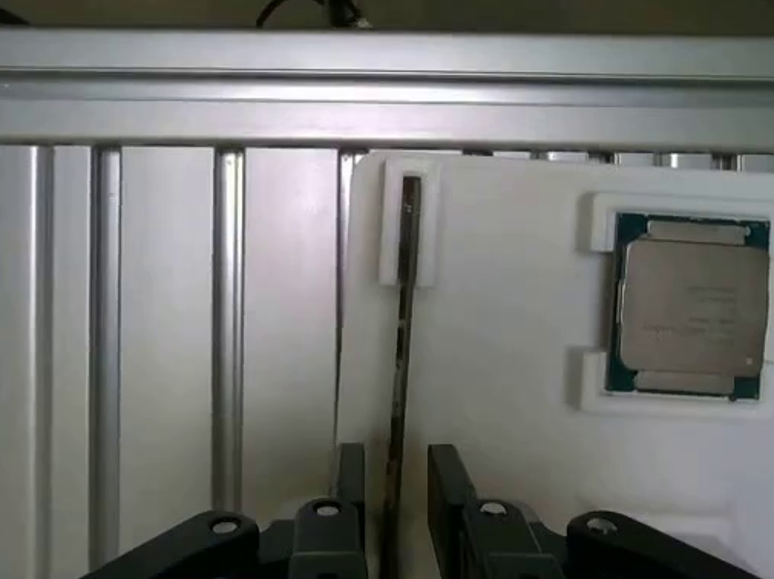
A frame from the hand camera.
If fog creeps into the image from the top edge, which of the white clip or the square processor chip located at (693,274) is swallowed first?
the white clip
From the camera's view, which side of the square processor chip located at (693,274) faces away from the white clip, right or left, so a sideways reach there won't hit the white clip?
right
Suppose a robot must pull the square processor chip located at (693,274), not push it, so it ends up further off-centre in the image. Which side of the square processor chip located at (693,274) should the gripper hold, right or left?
right
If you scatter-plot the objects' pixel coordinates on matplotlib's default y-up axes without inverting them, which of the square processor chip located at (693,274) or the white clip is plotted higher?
the square processor chip
